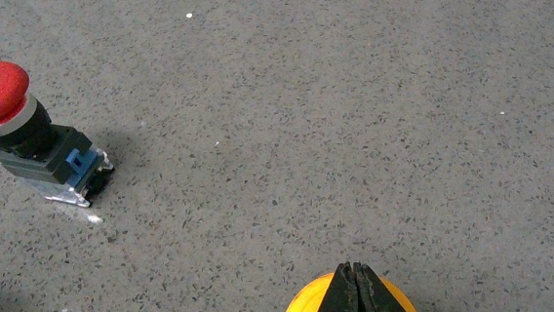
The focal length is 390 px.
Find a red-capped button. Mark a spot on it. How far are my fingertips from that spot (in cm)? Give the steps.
Where the fingertips would meet: at (338, 276), depth ≈ 10.0 cm
Red-capped button: at (11, 77), depth ≈ 16.9 cm
Ahead = object depth − fingertip depth = 16.9 − 10.0 = 6.9 cm
Right of the fingertips ≈ -13.8 cm
Down from the fingertips ≈ -7.2 cm
Distance = √(ahead² + right² + down²) = √(6.9² + (-13.8)² + (-7.2)²) = 17.0 cm
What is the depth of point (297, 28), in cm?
29.6
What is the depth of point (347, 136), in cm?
23.5
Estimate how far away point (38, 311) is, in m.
0.19
